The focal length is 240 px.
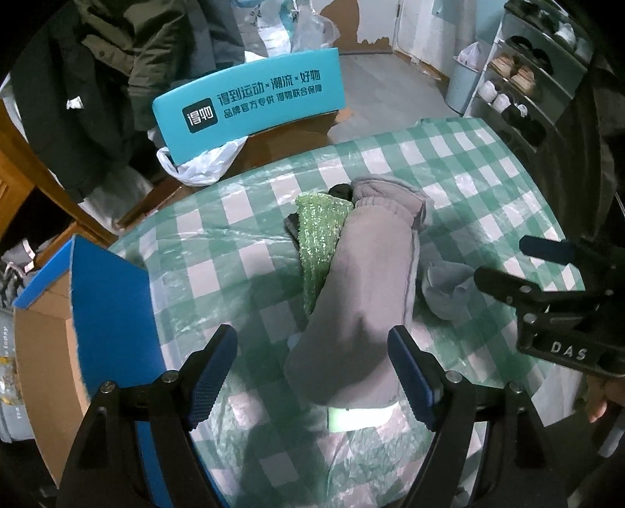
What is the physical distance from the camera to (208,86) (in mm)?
281

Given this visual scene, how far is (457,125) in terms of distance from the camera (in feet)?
0.98

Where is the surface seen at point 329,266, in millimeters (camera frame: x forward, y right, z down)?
(198, 15, 3)

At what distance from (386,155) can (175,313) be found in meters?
0.32

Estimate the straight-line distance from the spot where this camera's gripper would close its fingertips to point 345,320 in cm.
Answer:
5.7

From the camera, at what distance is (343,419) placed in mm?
185

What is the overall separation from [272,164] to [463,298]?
25.7 cm

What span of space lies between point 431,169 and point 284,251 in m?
0.23

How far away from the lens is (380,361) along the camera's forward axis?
18.7 cm

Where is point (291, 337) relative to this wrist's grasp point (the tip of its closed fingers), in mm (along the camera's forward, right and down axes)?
(89, -18, 35)

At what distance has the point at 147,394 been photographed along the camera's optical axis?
6.1 cm

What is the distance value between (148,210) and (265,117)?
488 millimetres

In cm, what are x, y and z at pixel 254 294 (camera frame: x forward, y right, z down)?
(23.4, -5.7, 3.1)

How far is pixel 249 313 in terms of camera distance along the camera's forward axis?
0.740 ft

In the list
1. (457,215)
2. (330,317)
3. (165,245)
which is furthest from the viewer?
(457,215)

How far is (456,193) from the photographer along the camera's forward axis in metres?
0.28

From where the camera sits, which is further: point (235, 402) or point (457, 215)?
point (457, 215)

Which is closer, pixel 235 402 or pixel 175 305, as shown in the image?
pixel 235 402

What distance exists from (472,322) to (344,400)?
16.7cm

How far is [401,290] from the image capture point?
0.20 meters

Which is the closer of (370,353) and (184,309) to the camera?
(370,353)

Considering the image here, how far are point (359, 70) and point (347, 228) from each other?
4.597 ft

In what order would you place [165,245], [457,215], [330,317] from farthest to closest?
[457,215] → [165,245] → [330,317]

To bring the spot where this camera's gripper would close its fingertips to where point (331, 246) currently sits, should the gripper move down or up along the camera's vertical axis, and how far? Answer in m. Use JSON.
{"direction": "up", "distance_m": 0.049}

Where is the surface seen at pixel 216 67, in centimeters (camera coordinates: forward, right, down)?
(29.2, -16.8, -34.7)

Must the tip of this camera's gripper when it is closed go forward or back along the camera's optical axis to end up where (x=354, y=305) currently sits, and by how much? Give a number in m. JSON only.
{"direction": "forward", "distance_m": 0.051}

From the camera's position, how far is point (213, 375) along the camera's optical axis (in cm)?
8.1
